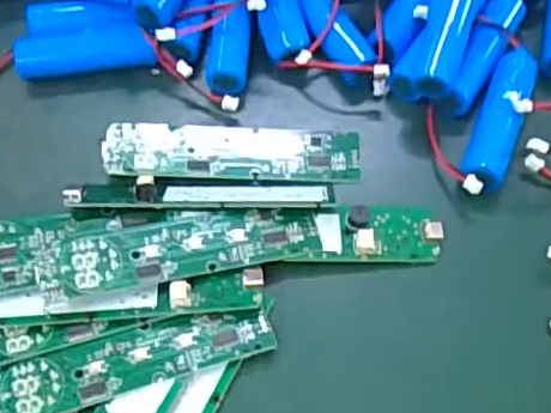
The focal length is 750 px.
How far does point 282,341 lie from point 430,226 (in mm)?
81

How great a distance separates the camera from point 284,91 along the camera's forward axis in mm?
366

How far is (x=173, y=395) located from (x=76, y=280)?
0.06m

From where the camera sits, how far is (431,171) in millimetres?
341

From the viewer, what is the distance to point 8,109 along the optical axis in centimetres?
35.6

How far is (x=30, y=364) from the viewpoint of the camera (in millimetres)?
287

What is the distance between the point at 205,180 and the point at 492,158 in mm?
125

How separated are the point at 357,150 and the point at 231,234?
0.08m

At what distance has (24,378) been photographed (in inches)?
11.19

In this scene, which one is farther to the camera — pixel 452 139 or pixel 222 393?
pixel 452 139

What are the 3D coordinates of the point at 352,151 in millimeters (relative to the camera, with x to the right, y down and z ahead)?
(35, -25, 345)

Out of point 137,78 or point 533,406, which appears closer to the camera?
point 533,406

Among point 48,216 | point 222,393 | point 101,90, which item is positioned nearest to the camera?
point 222,393

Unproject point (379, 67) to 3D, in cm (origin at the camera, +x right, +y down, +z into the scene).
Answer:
(4.7, -6.3, 34.1)

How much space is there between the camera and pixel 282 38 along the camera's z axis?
0.36 metres

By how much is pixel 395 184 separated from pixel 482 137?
0.140 ft

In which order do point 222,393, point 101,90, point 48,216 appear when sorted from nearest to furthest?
1. point 222,393
2. point 48,216
3. point 101,90

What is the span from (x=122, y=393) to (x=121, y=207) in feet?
0.26

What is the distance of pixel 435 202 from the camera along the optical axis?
1.087ft

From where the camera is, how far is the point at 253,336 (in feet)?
0.97

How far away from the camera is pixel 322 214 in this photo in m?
0.32

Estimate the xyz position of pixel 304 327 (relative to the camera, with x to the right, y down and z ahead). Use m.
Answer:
(0.012, 0.049, 0.301)
